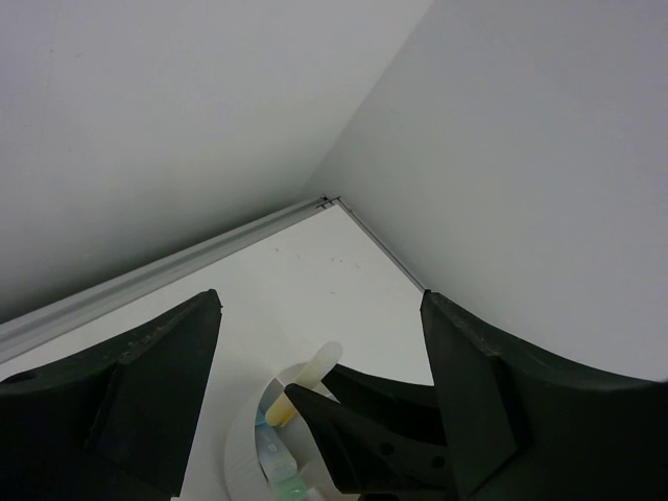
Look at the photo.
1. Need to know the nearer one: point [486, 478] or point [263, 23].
Point [486, 478], by the look of it.
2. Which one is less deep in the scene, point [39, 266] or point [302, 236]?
Point [39, 266] is nearer.
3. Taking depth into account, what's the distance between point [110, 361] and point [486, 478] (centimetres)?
Just about 8.5 centimetres.
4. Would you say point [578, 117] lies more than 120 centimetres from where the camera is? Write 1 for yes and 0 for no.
0
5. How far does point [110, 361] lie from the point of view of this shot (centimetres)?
Estimated at 8.4 centimetres.
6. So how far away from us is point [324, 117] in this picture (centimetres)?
Maybe 71.1 centimetres.
